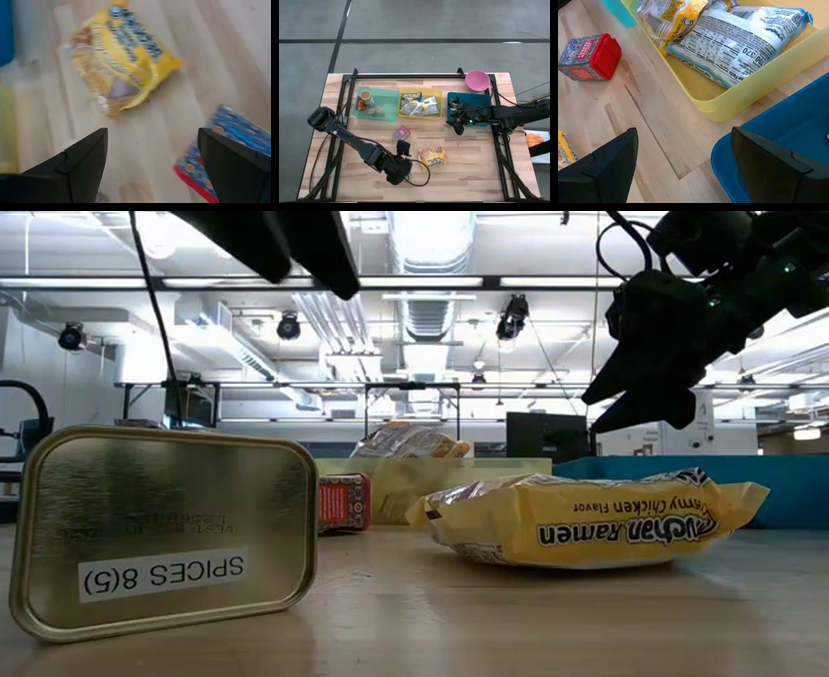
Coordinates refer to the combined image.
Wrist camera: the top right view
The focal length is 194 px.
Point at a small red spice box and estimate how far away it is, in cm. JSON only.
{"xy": [589, 56], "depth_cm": 28.6}
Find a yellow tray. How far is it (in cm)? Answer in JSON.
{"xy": [761, 89], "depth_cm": 18.8}
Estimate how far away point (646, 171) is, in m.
0.221
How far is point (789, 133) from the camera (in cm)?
18.3
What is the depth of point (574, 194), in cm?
4.7
